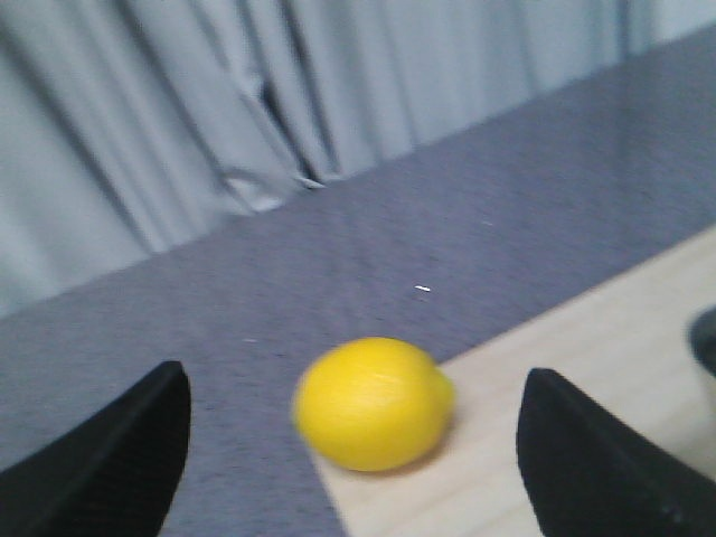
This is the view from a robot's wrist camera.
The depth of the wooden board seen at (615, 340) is 35.2 centimeters.
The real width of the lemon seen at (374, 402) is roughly 7.5 centimeters.
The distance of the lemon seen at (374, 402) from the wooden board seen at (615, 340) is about 17.6 centimeters.
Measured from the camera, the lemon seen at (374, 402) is 27.1 centimeters away.
